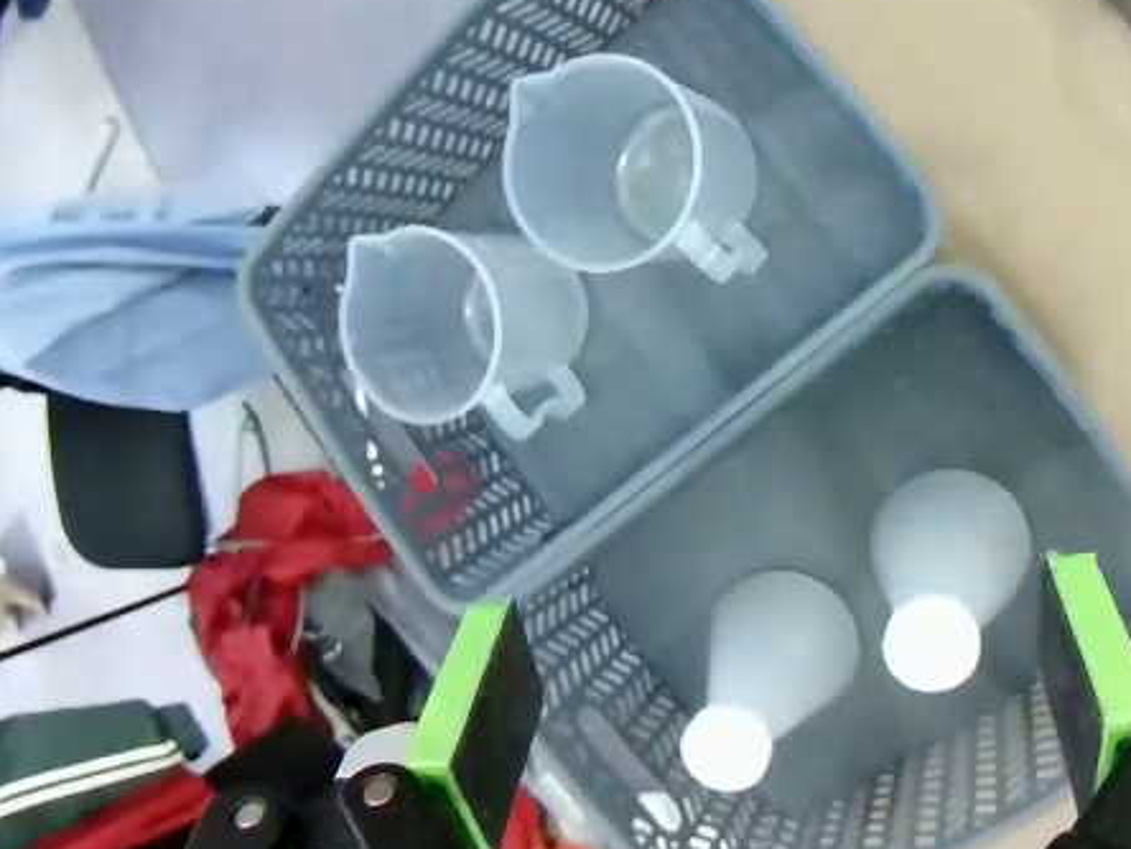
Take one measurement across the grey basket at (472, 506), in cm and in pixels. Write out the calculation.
Physical size ≈ 32.6 cm
Edge pixels: (323, 442), (798, 42)
Size in pixels = √((798 − 323)² + (442 − 42)²) = 621 px
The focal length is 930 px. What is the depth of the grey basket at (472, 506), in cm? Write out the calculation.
Distance = focal length × physical size / size in pixels = 930 × 32.6 / 621 = 48.8 cm
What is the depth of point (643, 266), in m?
0.51
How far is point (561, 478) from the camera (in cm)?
54.0
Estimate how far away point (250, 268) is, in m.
0.45
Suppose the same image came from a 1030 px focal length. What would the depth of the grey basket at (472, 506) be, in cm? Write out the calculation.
Distance = focal length × physical size / size in pixels = 1030 × 32.6 / 621 = 54.1 cm
